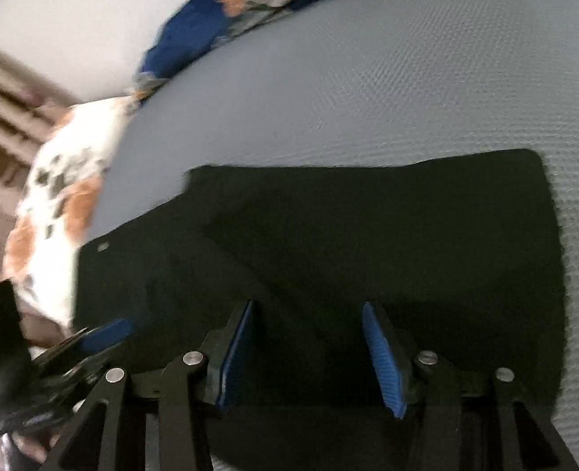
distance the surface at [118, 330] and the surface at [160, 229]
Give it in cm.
10.8 cm
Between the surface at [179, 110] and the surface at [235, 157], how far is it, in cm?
22.9 cm
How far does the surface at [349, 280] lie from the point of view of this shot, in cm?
14.3 cm
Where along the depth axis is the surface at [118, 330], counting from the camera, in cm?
19.8 cm
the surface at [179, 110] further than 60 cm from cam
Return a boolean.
false
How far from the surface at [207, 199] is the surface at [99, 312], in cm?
22.8 cm
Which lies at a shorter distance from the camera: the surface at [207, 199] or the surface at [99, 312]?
the surface at [207, 199]
